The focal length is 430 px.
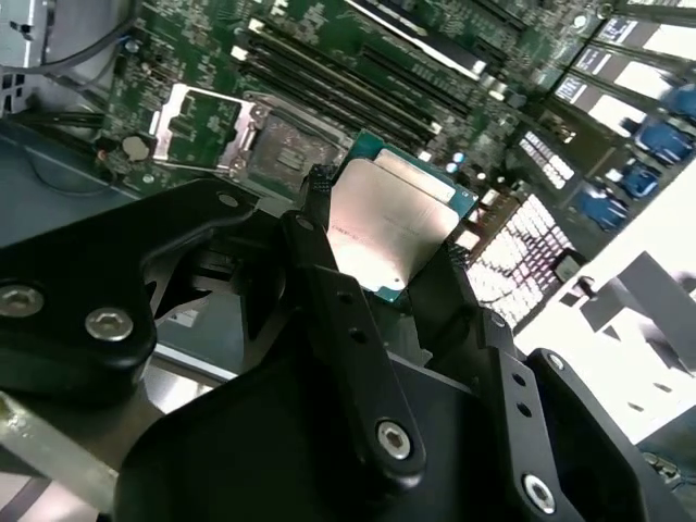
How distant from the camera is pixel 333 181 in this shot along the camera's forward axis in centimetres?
14.0

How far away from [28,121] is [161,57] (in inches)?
5.32

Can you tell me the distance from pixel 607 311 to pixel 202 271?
398 mm

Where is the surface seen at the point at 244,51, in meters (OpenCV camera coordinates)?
(-0.068, -0.138, 0.286)

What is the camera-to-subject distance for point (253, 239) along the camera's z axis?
0.342 feet

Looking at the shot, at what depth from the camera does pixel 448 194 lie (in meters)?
0.14

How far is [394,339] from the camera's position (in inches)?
13.88

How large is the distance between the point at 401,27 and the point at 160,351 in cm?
22.9

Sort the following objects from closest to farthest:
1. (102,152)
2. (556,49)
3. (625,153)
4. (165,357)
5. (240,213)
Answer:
(240,213), (625,153), (165,357), (556,49), (102,152)

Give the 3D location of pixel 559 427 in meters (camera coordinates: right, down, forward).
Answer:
(0.049, 0.039, 0.098)

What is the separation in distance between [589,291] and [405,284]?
118 mm

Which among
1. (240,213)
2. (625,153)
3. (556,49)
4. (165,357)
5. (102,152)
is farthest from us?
(102,152)

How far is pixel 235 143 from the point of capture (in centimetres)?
32.8

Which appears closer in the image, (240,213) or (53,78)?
(240,213)

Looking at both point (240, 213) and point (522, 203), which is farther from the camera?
point (522, 203)

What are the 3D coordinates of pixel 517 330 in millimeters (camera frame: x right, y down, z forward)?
(96, 40, 241)

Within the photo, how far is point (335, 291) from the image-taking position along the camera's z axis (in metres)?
0.09

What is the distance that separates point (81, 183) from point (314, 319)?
342 mm

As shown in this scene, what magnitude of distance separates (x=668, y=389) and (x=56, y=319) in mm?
611

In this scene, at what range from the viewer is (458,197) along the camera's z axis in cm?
14.3

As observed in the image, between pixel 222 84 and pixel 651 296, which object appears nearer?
pixel 222 84

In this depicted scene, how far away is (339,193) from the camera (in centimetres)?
13.8

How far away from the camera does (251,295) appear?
10.7 cm
